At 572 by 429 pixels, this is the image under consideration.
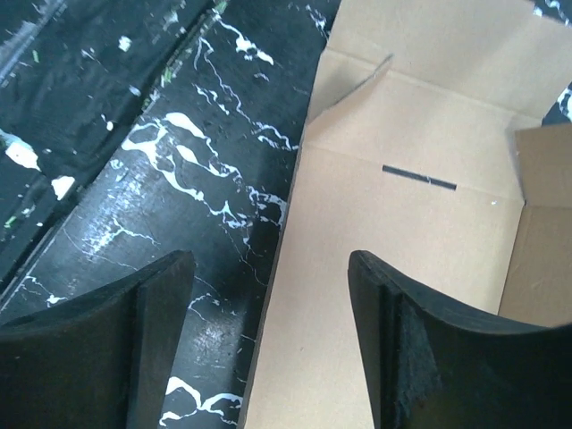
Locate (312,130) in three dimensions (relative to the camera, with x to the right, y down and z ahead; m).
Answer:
(0.017, -0.057, 0.233)

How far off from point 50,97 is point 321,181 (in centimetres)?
17.2

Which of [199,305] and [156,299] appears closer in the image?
[156,299]

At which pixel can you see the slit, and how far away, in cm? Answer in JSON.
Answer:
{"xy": [418, 176], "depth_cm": 24.8}

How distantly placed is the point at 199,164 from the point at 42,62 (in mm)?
107

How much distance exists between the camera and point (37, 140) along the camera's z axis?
0.206m

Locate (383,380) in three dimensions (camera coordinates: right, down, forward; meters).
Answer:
(0.029, 0.049, 0.105)

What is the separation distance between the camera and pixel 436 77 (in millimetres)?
247

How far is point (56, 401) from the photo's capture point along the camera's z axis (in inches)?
2.52

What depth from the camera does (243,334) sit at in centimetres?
23.2

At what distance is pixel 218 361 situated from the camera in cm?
23.0

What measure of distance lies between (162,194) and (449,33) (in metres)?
0.226

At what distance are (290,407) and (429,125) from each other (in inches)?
8.59

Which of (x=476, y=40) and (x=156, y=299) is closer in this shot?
(x=156, y=299)

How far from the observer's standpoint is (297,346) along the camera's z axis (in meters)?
0.238

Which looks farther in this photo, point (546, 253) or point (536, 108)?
point (536, 108)

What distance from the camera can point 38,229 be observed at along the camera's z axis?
20.9 centimetres

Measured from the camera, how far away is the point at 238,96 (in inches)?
8.80
